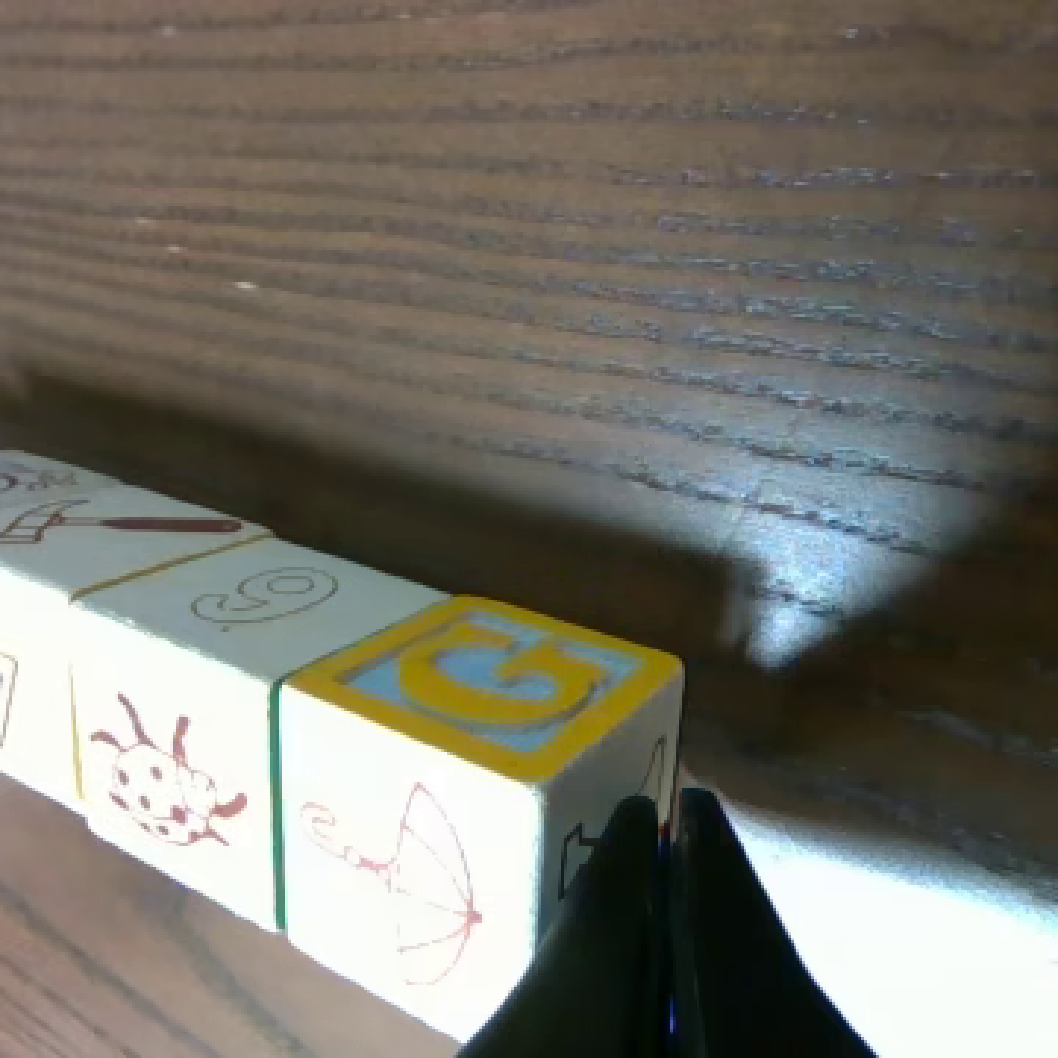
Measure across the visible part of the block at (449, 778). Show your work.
Physical size ≈ 4.1 cm
Edge pixels: (299, 948), (581, 629)
Apparent size = √((581 - 299)² + (948 - 629)²) = 426 px
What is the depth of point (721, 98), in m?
0.087
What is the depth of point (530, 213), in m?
0.098
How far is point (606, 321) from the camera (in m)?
0.097
